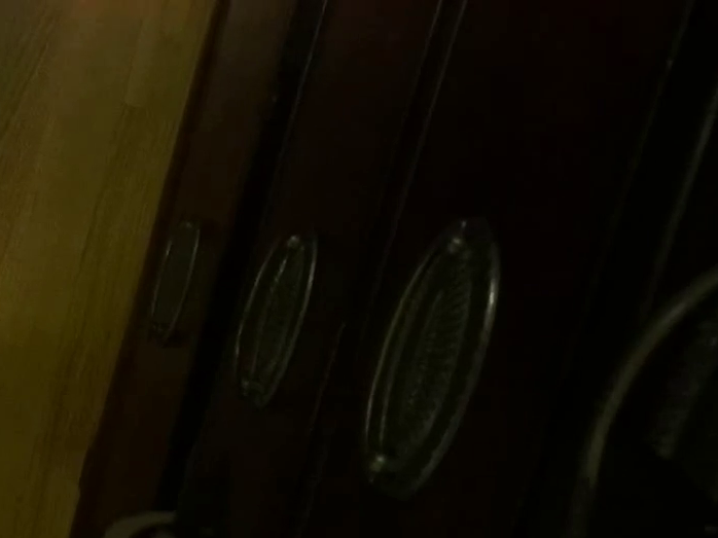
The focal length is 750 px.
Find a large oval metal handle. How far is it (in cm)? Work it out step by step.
Pixel: (434, 348)
Edges: (382, 490), (482, 221)
Span in pixels = sqrt((482 - 382)**2 + (490 - 221)**2) = 287 px
Actual span ~ 10.3 cm
Depth = focal length * actual span / span in pixels = 750 * 10.3 / 287 = 26.9 cm
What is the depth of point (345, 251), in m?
0.367
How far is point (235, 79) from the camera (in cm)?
58.4
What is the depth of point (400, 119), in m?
0.343
